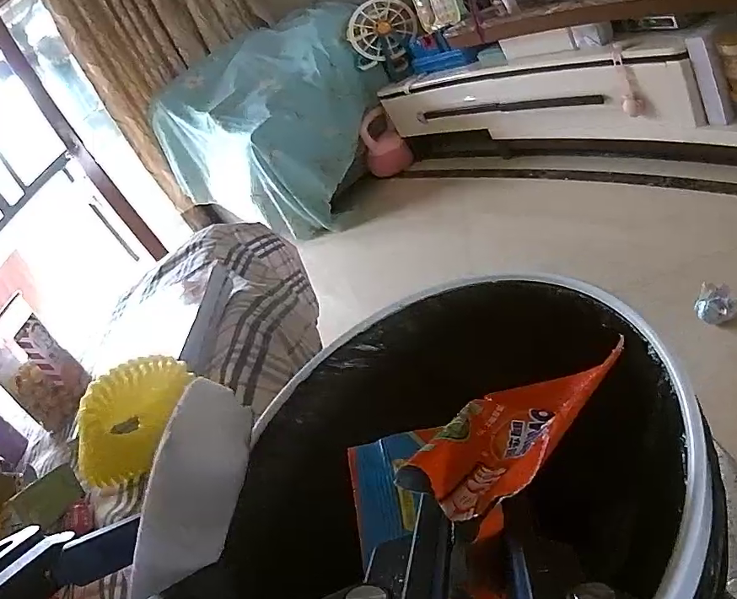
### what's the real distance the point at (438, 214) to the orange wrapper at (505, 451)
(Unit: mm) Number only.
1454

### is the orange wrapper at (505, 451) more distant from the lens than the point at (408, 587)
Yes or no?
yes

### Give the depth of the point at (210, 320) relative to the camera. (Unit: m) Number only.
0.442

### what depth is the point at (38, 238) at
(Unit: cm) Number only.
339.1

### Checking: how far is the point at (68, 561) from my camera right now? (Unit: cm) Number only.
16.5

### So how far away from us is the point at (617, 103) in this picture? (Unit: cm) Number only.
109.5

